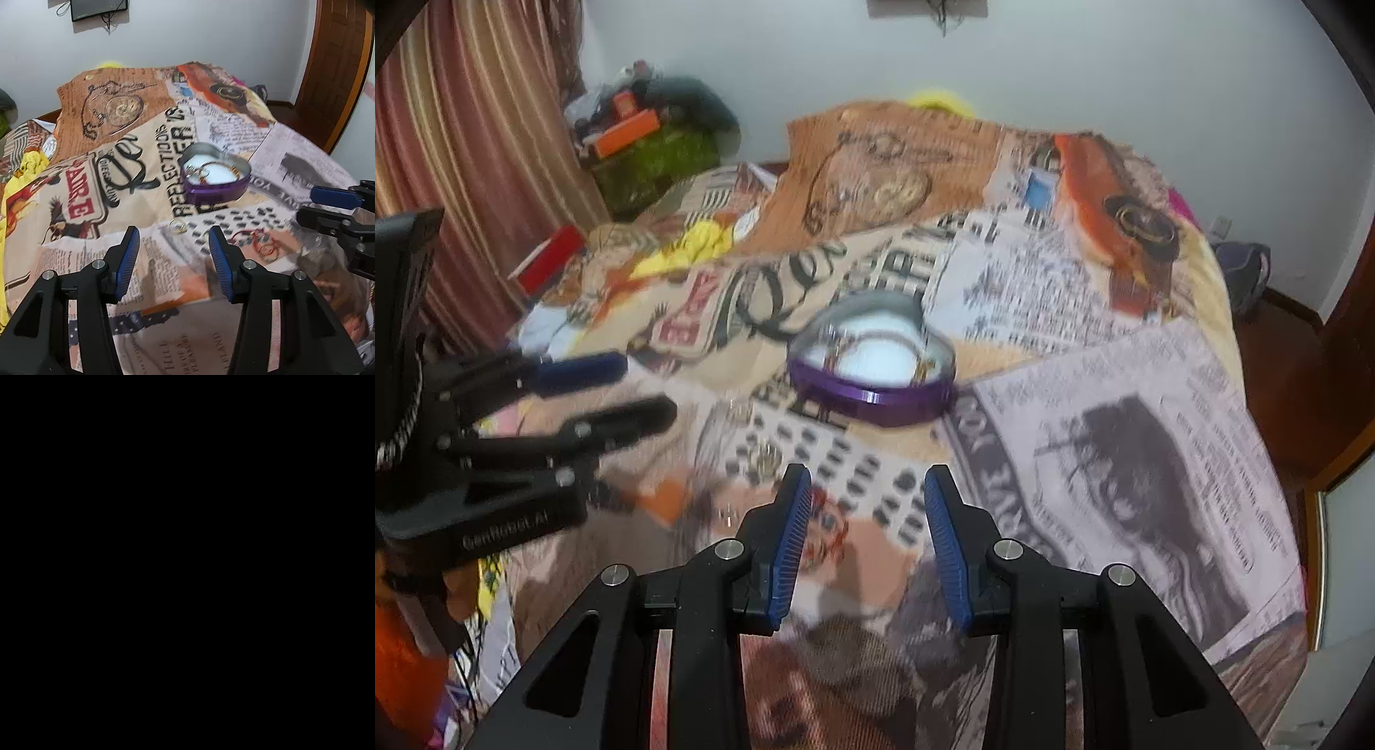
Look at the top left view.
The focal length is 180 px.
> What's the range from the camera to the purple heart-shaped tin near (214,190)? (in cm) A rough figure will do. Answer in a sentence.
I'd estimate 21 centimetres.
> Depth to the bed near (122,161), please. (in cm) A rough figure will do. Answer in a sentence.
That's 29 centimetres.
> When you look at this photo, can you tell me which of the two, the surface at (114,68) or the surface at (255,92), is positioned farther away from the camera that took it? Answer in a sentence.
That would be the surface at (255,92).
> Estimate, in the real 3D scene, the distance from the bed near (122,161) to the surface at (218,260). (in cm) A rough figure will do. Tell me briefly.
About 25 centimetres apart.
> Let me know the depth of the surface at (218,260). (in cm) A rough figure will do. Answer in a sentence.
It's about 9 centimetres away.
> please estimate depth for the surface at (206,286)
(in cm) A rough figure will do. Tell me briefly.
Roughly 15 centimetres.
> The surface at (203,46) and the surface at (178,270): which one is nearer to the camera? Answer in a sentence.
That would be the surface at (178,270).
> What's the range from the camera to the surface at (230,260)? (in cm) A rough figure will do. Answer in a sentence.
It's 8 centimetres away.
